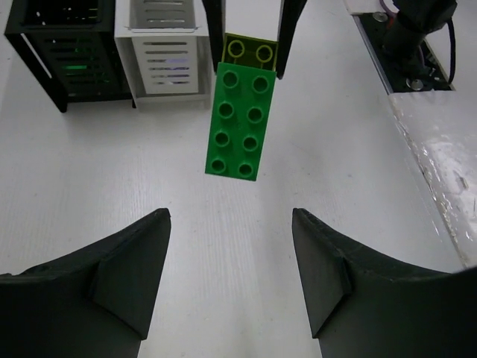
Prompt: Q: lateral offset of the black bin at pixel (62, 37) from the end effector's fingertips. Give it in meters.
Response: 0.191 m to the left, approximately.

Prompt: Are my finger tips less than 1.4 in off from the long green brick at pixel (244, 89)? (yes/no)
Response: no

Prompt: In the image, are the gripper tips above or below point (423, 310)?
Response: The gripper tips appear above point (423, 310) in the image.

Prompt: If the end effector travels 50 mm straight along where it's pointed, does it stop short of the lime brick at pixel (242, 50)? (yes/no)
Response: yes

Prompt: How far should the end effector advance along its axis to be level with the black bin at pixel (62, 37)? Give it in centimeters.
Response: 24.6 cm along the approach axis.

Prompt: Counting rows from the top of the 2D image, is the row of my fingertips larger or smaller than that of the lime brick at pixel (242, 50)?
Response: The row number is larger for the fingertips.

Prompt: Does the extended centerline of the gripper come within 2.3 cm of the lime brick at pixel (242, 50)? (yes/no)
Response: no

